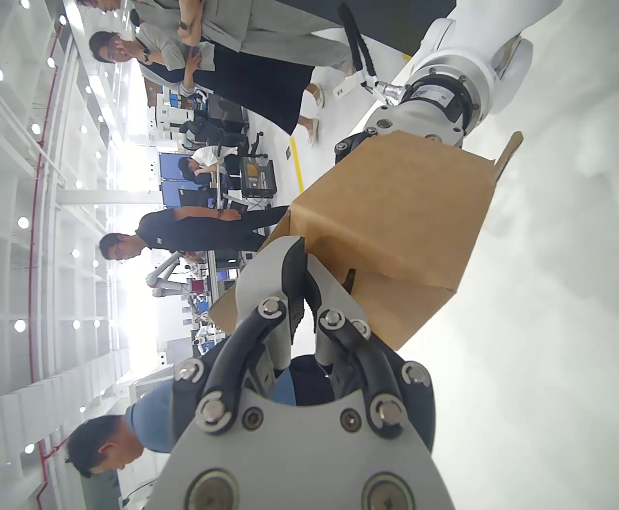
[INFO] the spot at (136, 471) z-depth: 4.8 m.
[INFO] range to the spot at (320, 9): 0.8 m.
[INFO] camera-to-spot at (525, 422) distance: 0.3 m.
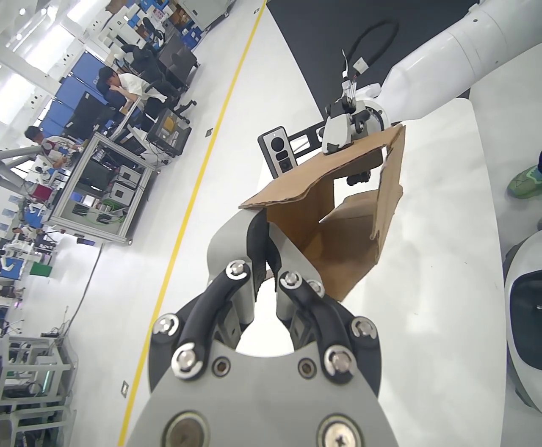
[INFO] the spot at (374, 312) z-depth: 0.4 m.
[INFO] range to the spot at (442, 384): 0.3 m.
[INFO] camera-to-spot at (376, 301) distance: 0.4 m.
